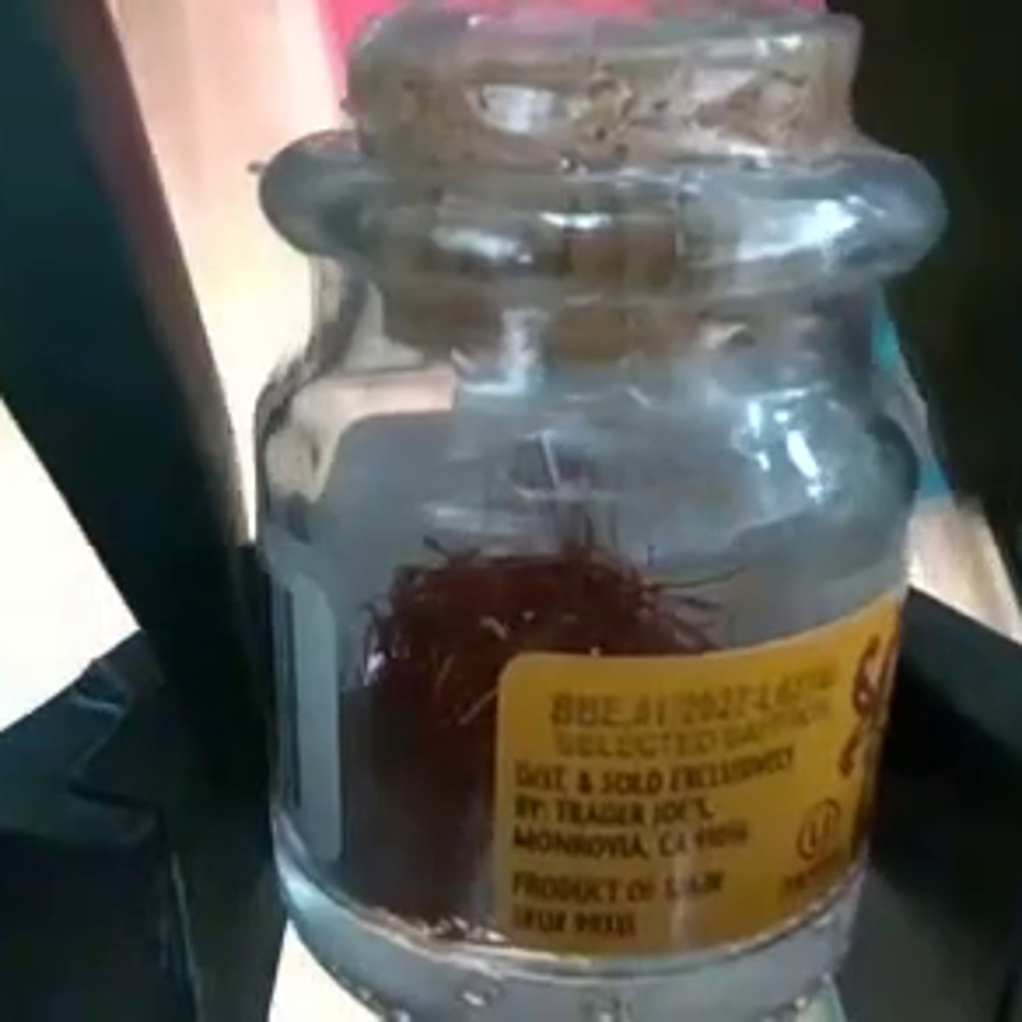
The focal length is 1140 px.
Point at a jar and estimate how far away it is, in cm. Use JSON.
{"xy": [586, 456], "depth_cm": 5.8}
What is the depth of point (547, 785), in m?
0.060
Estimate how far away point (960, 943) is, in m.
0.069
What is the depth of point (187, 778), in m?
0.064
